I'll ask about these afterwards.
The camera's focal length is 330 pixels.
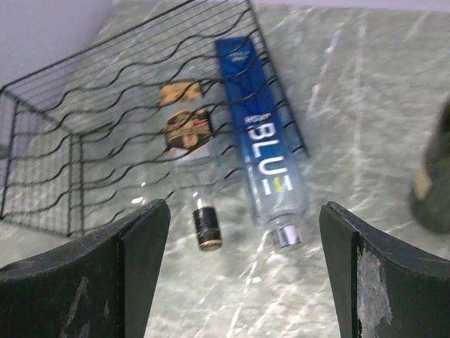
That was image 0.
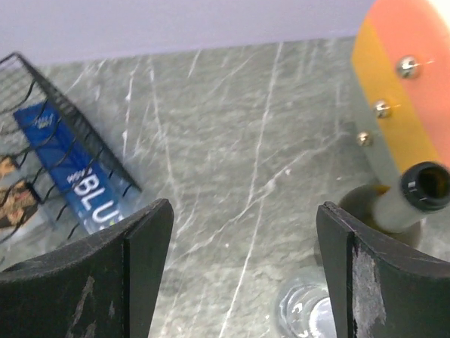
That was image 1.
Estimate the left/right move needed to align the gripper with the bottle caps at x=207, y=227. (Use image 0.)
Left: 5.0 cm.
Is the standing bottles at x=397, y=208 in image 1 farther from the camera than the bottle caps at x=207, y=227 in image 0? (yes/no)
No.
